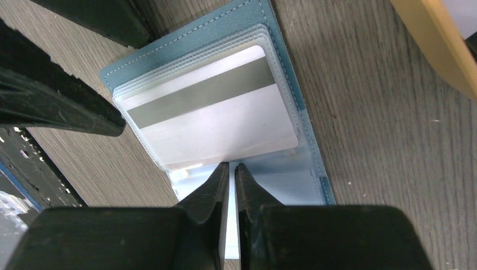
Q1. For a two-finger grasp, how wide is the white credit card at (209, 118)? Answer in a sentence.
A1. The true width of the white credit card at (209, 118) is 5.2 cm.

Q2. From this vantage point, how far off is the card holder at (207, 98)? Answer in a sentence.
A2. Measured from the camera, the card holder at (207, 98) is 12.0 cm away.

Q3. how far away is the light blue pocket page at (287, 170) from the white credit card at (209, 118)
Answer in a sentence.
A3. The actual distance between the white credit card at (209, 118) and the light blue pocket page at (287, 170) is close to 5.1 cm.

